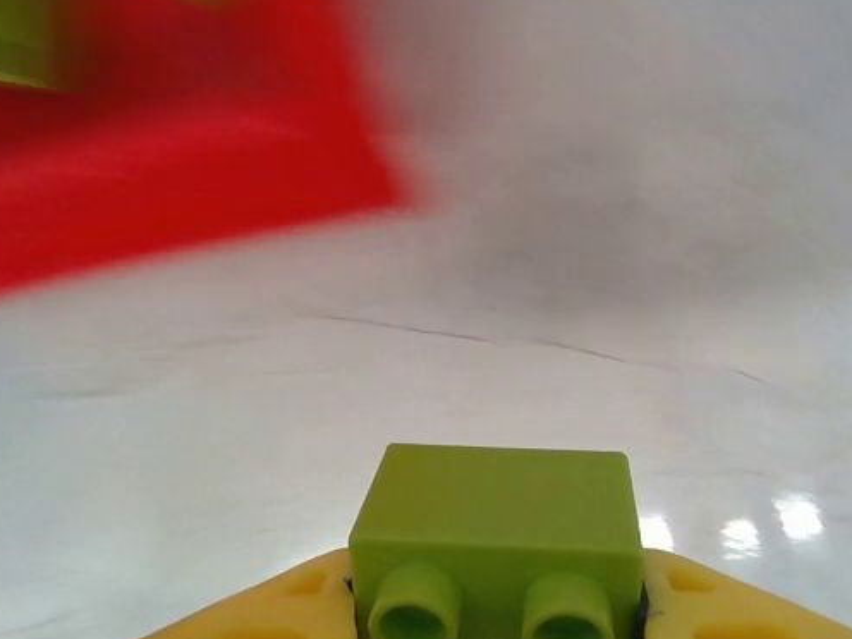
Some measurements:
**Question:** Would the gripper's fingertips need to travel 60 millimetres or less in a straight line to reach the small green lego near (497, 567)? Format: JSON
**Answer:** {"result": true}

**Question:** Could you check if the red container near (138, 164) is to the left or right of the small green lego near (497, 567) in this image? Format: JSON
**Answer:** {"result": "left"}

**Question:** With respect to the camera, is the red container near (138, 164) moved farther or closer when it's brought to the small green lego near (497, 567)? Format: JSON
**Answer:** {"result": "closer"}

